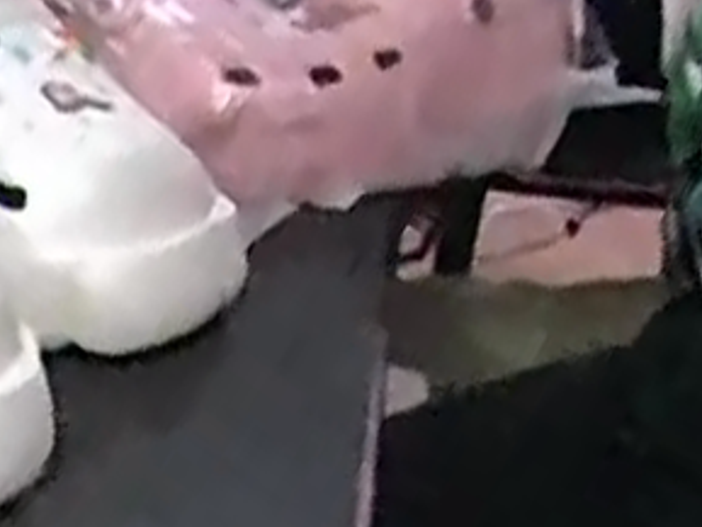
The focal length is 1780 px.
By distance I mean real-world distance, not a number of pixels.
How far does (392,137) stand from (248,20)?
0.282ft

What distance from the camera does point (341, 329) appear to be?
0.772 metres

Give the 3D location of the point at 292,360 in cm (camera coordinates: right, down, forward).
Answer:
(-2.4, 4.0, 72.6)

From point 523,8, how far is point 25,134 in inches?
13.45

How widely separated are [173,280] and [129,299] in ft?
0.059

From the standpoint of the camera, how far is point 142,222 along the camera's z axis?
2.084 feet

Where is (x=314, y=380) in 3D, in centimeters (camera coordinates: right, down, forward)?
(-1.5, 4.9, 74.2)

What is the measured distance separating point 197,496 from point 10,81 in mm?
174

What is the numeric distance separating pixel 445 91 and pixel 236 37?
0.118m

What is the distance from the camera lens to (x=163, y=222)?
0.641 m

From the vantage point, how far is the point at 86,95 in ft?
2.235

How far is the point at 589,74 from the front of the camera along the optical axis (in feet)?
3.100

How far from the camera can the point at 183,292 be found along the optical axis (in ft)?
2.152

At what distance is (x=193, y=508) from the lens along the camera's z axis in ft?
2.219

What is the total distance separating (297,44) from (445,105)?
0.312 ft

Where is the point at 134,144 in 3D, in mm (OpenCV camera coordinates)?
(-78, -43, 641)

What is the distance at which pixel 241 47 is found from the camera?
799mm

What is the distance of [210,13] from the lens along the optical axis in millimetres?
814
